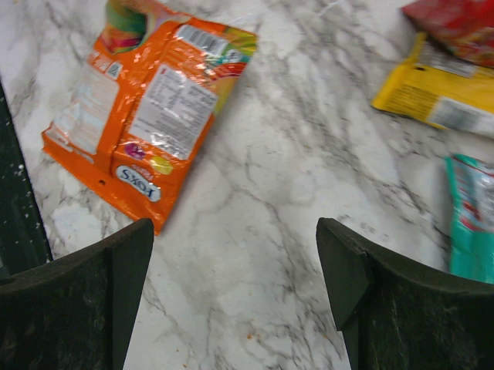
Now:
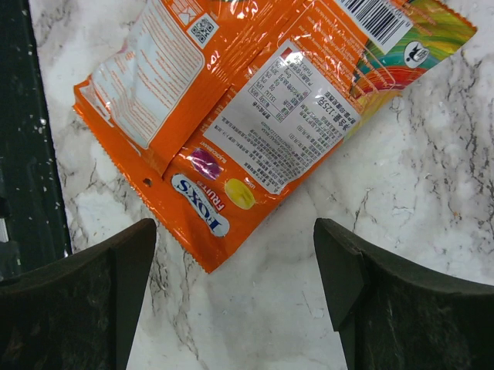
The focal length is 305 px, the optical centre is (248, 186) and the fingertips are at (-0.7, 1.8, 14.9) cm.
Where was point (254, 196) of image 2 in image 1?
[171, 164]
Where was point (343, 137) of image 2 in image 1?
[212, 111]
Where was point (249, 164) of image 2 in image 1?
[162, 144]
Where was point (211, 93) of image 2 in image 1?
[126, 104]
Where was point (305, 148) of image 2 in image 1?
[191, 122]
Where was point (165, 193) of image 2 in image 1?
[115, 186]
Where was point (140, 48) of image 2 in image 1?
[81, 92]
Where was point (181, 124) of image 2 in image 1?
[113, 128]
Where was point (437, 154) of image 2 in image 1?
[281, 113]
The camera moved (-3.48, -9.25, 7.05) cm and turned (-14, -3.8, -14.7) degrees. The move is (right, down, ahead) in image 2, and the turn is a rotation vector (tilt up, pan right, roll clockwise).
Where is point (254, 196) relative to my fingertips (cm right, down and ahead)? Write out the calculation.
Match in image 1: (171, 164)
Lens distortion: small
With the camera's turn undone = (171, 164) rotated by (14, 3.8, 14.7) degrees = (207, 70)
Shift in y = 70 − 196 = -126 px
Pixels from centre = 70 − 186 = -116 px
Depth = (focal length × move down − pixels from centre × move ahead) ÷ shift = (305 × (-9.25) − (-116) × 7.05) ÷ (-126) = (-2821.25 − (-817.8)) ÷ (-126) = -2003.45 ÷ (-126) = 15.9 cm
Right of the camera = (x − centre x) × depth ÷ focal length = (254 − 248) × 15.9 ÷ 305 = 0.3 cm
Down from the camera = (y − centre y) × depth ÷ focal length = (196 − 186) × 15.9 ÷ 305 = 0.5 cm
From the fingertips = (right, down, depth) − fingertips = (0.3, 0.5, 15.9) − (-0.7, 1.8, 14.9) = (1.0, -1.3, 1.0) cm
Is that point where the fingertips would close? no
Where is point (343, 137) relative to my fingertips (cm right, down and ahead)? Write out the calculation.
Match in image 1: (212, 111)
Lens distortion: small
With the camera's turn undone = (212, 111) rotated by (14, 3.8, 14.7) degrees = (262, 21)
Shift in y = 21 − 137 = -116 px
Pixels from centre = 21 − 186 = -165 px
Depth = (focal length × move down − pixels from centre × move ahead) ÷ shift = (305 × (-9.25) − (-165) × 7.05) ÷ (-116) = (-2821.25 − (-1163.25)) ÷ (-116) = -1658 ÷ (-116) = 14.3 cm
Right of the camera = (x − centre x) × depth ÷ focal length = (343 − 248) × 14.3 ÷ 305 = 4.5 cm
Down from the camera = (y − centre y) × depth ÷ focal length = (137 − 186) × 14.3 ÷ 305 = -2.3 cm
From the fingertips = (right, down, depth) − fingertips = (4.5, -2.3, 14.3) − (-0.7, 1.8, 14.9) = (5.2, -4.1, -0.6) cm
Is that point where the fingertips would close? no
